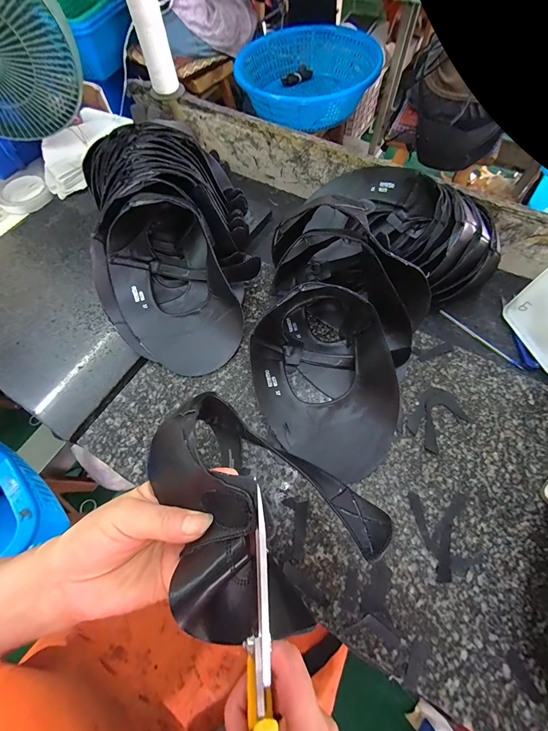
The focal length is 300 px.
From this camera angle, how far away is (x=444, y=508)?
1.041 feet

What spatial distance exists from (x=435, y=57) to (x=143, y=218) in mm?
1121

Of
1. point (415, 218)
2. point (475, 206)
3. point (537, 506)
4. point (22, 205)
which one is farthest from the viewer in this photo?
point (22, 205)

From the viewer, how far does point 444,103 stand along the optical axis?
96.6 centimetres

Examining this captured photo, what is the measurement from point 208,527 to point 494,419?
13.70 inches

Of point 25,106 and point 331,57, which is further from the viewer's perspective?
point 331,57

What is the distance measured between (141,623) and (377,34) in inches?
89.45

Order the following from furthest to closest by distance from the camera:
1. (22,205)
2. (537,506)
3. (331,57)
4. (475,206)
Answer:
(331,57)
(22,205)
(475,206)
(537,506)

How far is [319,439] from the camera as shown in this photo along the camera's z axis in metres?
0.342

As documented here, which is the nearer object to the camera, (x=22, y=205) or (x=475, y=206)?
(x=475, y=206)

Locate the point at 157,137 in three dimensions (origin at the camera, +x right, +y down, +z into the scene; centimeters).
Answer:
(-15.7, -30.6, 40.4)

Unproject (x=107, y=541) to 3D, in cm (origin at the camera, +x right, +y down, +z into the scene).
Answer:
(-10.3, 10.8, 18.6)

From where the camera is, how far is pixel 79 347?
1.389 ft

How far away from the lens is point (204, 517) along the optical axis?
0.622 ft

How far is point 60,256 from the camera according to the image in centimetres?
49.4

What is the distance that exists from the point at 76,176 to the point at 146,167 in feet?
0.937

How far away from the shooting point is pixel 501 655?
266 millimetres

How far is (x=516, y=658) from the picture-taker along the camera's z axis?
26.6 cm

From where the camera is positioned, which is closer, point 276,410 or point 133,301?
point 276,410

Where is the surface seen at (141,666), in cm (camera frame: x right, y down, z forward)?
(-13.8, 31.4, 31.4)

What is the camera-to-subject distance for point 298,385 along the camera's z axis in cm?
38.1

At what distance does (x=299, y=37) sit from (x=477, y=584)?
1.899 metres

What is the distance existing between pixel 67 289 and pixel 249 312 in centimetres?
29.4
